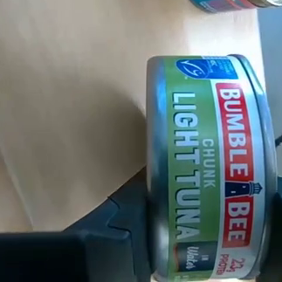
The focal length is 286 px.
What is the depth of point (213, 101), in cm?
7.7
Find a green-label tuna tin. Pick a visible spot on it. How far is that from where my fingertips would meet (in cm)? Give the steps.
Where the fingertips would meet: pixel (203, 174), depth ≈ 10.9 cm
Green-label tuna tin: pixel (209, 160), depth ≈ 7.1 cm
Forward = object depth − fingertip depth = 7.1 − 10.9 = -3.8 cm
Right of the fingertips ≈ -0.2 cm
Down from the fingertips ≈ -1.0 cm
Total distance = √(forward² + right² + down²) = √((-3.8)² + (-0.2)² + (-1.0)²) = 3.9 cm
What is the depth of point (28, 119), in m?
0.107
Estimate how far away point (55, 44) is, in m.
0.112
